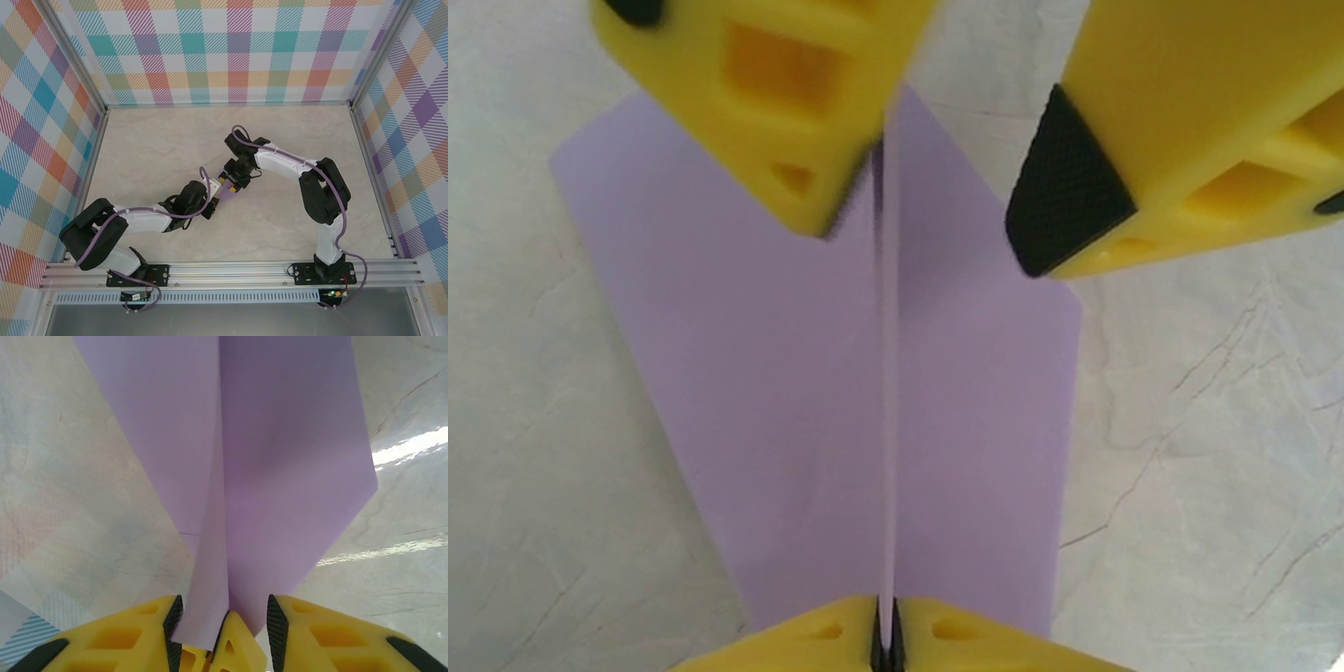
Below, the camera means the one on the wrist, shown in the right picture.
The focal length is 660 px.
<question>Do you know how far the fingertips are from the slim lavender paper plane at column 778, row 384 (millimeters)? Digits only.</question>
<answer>67</answer>
